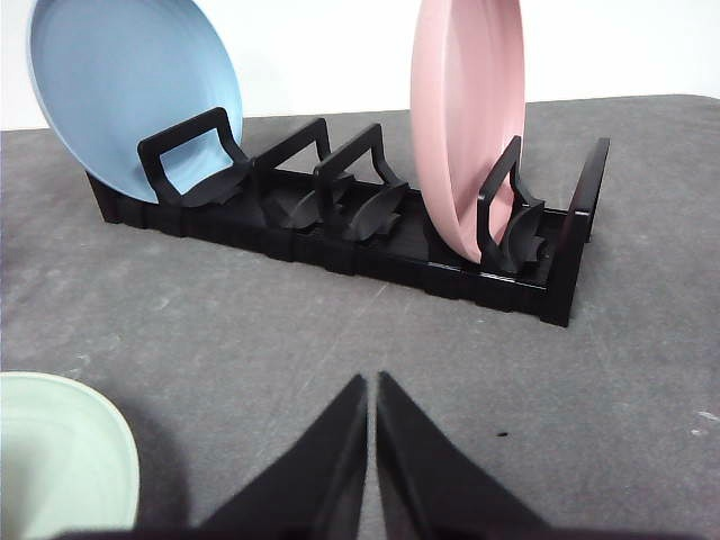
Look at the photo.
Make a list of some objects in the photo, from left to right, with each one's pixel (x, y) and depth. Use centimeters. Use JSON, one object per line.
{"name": "light green plate", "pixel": [69, 457], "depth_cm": 24.4}
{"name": "light blue plate", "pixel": [108, 75], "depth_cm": 42.2}
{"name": "black dish rack", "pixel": [344, 210], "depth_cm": 44.0}
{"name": "pink plate", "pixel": [468, 89], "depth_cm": 36.5}

